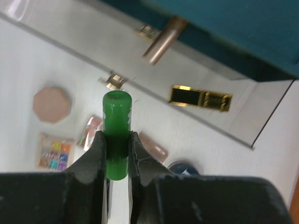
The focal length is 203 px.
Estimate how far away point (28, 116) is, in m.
0.40
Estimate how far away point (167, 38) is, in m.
0.25
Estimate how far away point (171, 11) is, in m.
0.20
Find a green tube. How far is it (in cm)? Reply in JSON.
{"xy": [116, 109], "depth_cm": 11.5}
